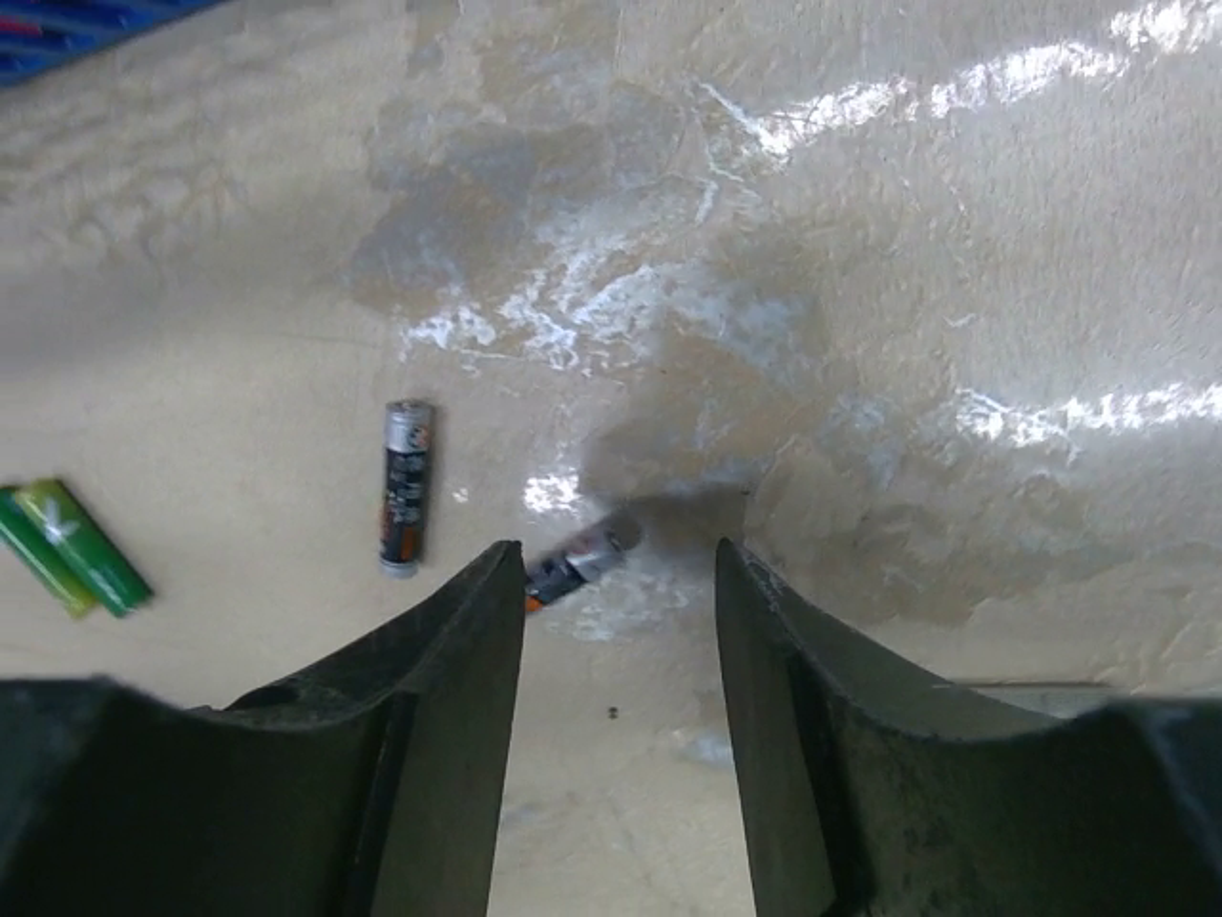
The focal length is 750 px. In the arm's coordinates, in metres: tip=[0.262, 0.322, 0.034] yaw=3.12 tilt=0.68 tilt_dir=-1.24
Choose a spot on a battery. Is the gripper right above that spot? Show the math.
Battery: pixel (409, 419)
Going straight down, the gripper lands at: (646, 526)
Offset right in the image ~ -0.051 m
Offset up in the image ~ 0.025 m
Image right, in the arm's axes = (cos(yaw), sin(yaw)) = (cos(3.12), sin(3.12)) = (-1.000, 0.022)
Image up, in the arm's axes = (-sin(yaw), cos(yaw)) = (-0.022, -1.000)
Move = offset right * image right + offset up * image up = -0.051 * (-1.000, 0.022) + 0.025 * (-0.022, -1.000) = (0.050, -0.026) m
Target = tip + move = (0.262, 0.322) + (0.050, -0.026) = (0.312, 0.296) m
Distance to move = sqrt(0.050**2 + (-0.026)**2) = 0.056 m
Lined up (within 0.02 m)? 0.056 >= 0.02, so no
